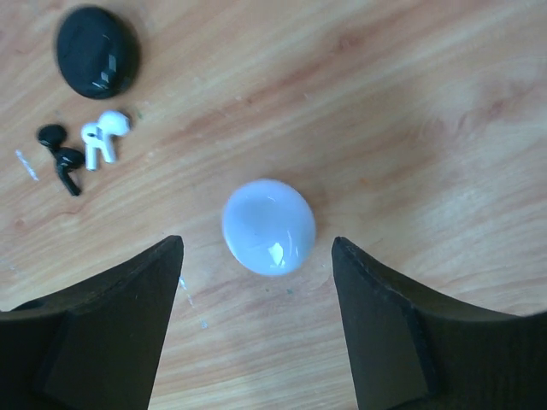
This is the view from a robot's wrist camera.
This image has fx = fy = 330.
Q1. If the white earbud @ <113, 123> slid straight away from the gripper, which way would it move across this image, left or right?
A1. Left

Q2. If you cut the picture in two and binned the half with the round black charging case @ <97, 46>, which half, left or right, did you bin?
A2. Left

Q3. Which side of the round black charging case @ <97, 46> do I nudge, right or left, so it ends up closer to the middle of the image?
A3. Left

